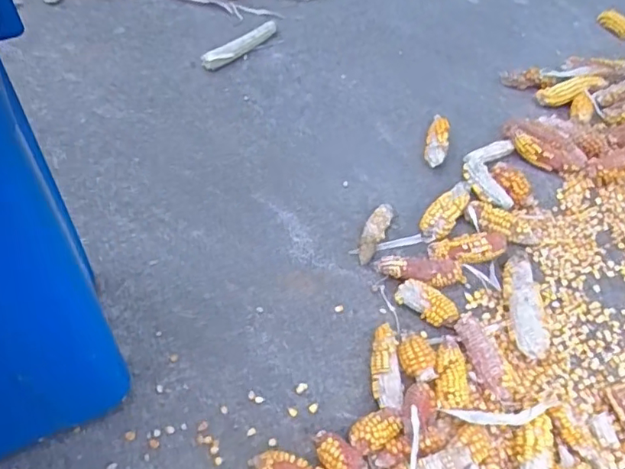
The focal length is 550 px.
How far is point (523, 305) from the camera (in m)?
0.64
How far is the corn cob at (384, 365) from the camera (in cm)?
61.0
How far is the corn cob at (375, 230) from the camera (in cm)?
74.1
